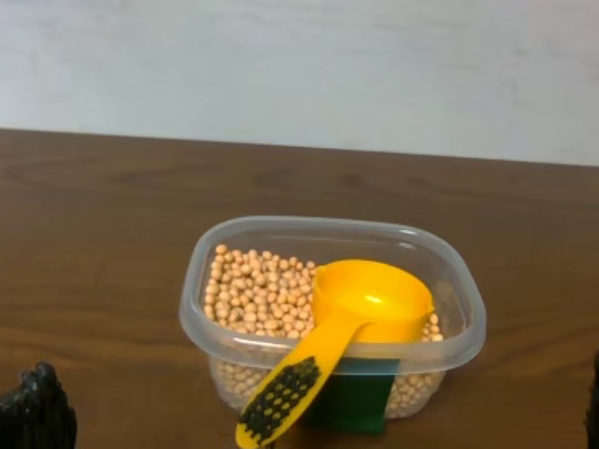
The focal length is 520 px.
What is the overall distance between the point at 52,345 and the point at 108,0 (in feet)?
1.198

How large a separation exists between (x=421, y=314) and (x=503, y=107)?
420 mm

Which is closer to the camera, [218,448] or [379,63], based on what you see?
[218,448]

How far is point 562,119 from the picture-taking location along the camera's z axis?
61.9 cm

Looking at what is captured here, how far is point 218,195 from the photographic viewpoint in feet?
1.669

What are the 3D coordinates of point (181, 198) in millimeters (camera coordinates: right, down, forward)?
(-111, -24, 497)

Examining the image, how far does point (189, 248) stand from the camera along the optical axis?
1.403 feet

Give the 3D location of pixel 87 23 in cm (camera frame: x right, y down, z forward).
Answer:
(-21.7, -20.6, 54.3)

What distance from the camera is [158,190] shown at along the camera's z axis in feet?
1.658

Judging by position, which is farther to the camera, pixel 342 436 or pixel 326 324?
pixel 342 436

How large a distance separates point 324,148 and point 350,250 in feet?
0.998

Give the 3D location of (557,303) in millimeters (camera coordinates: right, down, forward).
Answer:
(205, 62, 405)

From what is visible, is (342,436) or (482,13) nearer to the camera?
(342,436)

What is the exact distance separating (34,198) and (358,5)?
36.9 centimetres

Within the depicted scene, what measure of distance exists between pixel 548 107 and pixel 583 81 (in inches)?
1.84

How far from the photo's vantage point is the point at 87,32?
1.795 feet

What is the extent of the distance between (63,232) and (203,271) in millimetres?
204

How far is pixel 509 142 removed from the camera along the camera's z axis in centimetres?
63.2

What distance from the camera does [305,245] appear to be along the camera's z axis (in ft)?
1.106

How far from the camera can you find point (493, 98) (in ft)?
1.977

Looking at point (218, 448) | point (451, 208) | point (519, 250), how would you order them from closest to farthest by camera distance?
1. point (218, 448)
2. point (519, 250)
3. point (451, 208)

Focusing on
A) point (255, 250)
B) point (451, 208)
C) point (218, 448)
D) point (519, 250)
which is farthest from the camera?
point (451, 208)

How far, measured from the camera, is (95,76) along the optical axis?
1.870ft
